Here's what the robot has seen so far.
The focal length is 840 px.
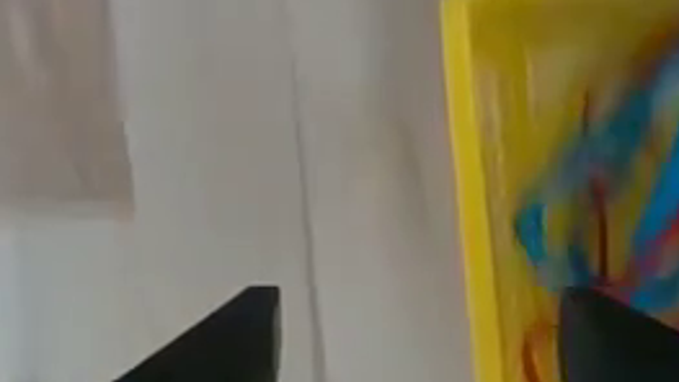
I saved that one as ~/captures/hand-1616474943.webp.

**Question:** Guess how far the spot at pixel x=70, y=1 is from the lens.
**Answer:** Approximately 205 mm.

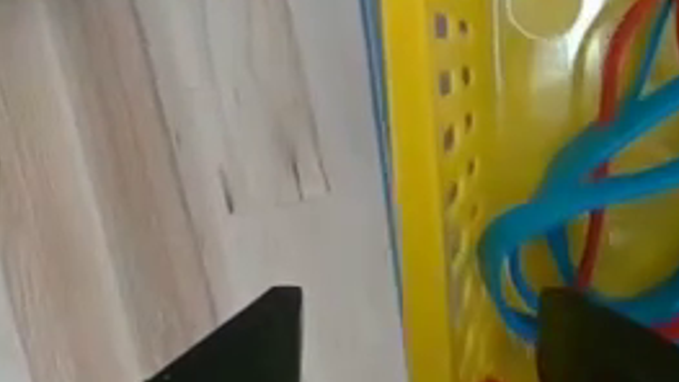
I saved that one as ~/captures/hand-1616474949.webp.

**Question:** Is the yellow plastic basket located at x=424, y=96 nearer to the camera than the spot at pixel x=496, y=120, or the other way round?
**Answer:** The yellow plastic basket located at x=424, y=96.

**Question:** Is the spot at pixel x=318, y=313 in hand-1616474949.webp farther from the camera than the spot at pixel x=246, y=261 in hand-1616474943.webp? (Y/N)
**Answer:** Y.

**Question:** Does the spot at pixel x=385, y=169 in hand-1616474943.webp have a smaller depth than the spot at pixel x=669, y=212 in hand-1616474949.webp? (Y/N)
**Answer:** N.

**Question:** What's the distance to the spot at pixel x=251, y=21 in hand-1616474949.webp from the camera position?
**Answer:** Approximately 301 mm.

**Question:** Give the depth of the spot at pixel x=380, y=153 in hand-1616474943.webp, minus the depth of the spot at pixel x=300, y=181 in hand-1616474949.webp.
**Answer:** -109 mm.

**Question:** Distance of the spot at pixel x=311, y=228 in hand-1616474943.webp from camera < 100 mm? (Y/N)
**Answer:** N.

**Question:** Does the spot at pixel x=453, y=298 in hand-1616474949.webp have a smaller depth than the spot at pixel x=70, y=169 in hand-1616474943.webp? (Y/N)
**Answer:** Y.

